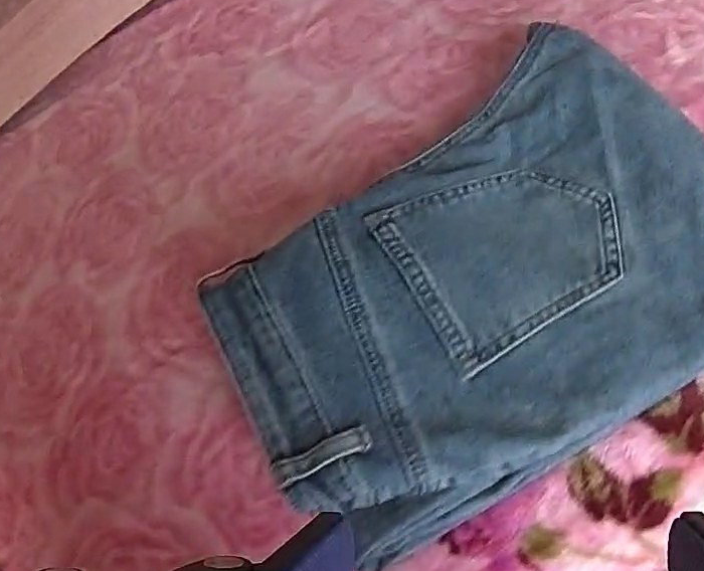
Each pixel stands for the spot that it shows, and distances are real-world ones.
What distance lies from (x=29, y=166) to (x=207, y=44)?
0.228m

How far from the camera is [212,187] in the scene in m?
0.606

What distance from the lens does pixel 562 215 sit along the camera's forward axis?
43.5cm

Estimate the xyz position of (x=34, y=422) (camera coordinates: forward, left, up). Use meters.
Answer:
(0.555, 0.256, -0.101)

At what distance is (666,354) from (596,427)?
5.5 cm

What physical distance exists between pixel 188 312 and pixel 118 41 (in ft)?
1.351

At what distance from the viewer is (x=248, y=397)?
41.9 cm

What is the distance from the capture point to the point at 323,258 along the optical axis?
448 millimetres

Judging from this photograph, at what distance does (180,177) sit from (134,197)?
4.9cm

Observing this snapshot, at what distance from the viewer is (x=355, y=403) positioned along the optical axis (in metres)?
0.408

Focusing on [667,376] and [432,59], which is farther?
[432,59]

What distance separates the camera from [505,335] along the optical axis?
40.9 cm

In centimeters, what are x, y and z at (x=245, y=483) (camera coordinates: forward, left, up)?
(44.6, 6.7, -11.8)

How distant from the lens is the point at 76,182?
694 millimetres

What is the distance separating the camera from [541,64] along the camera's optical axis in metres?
0.490

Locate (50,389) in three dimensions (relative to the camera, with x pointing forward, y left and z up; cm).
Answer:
(56.6, 24.4, -7.7)

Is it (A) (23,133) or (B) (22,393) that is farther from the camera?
(A) (23,133)

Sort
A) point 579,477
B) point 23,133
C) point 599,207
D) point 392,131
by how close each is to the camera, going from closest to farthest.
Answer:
point 579,477, point 599,207, point 392,131, point 23,133

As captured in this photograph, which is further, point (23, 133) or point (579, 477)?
point (23, 133)

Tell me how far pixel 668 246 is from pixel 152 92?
521mm

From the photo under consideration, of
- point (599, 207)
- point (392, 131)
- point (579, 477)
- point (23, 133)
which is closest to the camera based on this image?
point (579, 477)

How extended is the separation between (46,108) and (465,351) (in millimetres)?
611

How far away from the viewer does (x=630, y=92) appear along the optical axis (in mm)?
451
